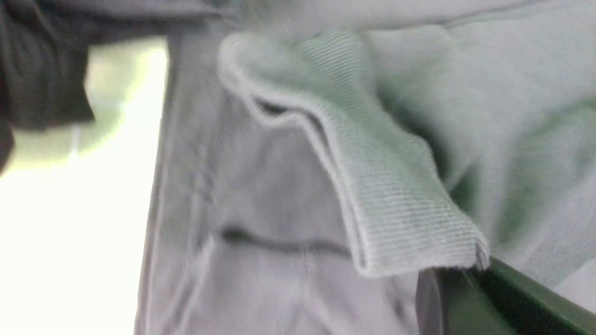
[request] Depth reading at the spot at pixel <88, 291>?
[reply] 18.0 centimeters
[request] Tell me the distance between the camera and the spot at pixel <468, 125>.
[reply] 20.0 centimeters
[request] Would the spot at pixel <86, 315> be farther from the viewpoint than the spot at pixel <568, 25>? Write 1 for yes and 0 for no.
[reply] 0
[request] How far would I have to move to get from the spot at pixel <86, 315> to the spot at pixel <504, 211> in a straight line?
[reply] 20.0 centimeters
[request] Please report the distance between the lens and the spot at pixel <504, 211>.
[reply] 21.0 centimeters
